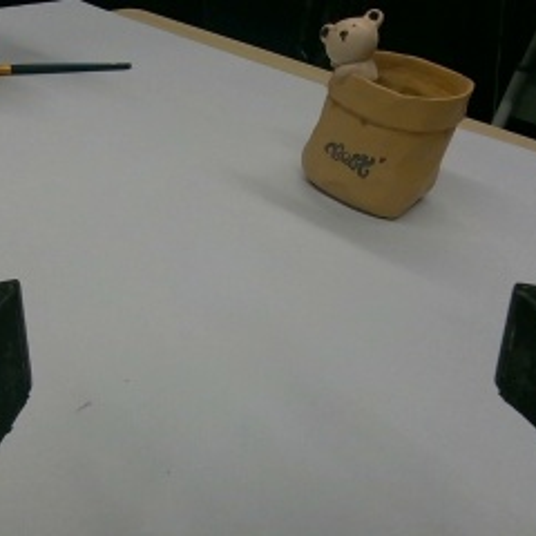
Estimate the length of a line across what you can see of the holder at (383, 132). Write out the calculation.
Physical size ≈ 10.0 cm
Edge pixels: (336, 200), (401, 54)
Apparent size = sqrt((401 - 336)^2 + (200 - 54)^2) = 160 px
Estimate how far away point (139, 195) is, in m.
0.300
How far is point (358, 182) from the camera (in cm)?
28.7
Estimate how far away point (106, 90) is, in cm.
42.1
